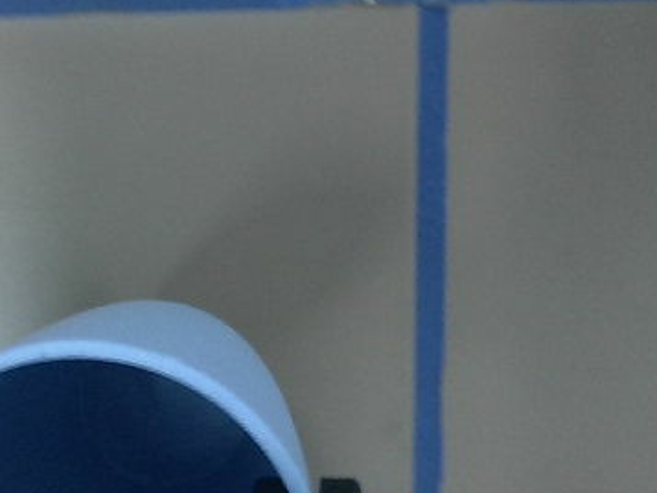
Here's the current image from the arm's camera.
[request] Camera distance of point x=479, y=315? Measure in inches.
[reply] 11.5 inches
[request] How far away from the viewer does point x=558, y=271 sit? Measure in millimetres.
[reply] 293 millimetres
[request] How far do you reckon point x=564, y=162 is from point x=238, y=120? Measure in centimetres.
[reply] 10.9 centimetres
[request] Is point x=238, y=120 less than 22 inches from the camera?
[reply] yes
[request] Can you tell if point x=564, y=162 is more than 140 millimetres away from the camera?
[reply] yes
